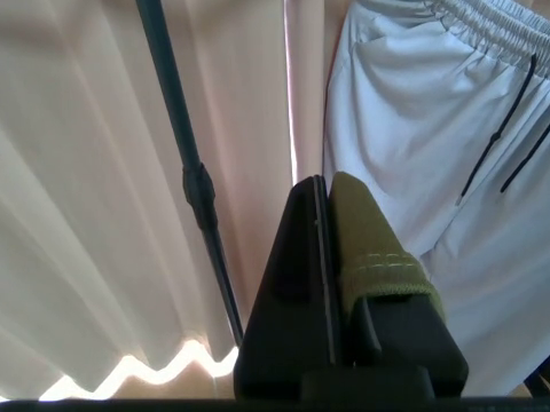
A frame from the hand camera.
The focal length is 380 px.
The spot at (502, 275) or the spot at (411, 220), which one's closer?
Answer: the spot at (502, 275)
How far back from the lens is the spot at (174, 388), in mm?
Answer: 1125 millimetres
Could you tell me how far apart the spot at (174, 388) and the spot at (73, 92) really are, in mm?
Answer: 907 millimetres
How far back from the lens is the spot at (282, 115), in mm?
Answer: 598 millimetres
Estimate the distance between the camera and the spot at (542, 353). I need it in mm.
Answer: 525 millimetres
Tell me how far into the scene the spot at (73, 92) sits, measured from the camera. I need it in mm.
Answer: 549 millimetres
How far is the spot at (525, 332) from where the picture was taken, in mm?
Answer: 545 millimetres
